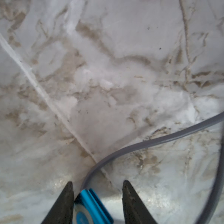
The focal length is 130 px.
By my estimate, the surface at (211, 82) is 12 centimetres from the camera.
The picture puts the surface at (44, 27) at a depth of 10 centimetres.
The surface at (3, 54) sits 10 centimetres from the camera.
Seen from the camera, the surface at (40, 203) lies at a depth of 10 centimetres.
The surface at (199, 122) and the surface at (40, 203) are 15 centimetres apart.
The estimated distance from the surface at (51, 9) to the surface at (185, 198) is 19 centimetres.
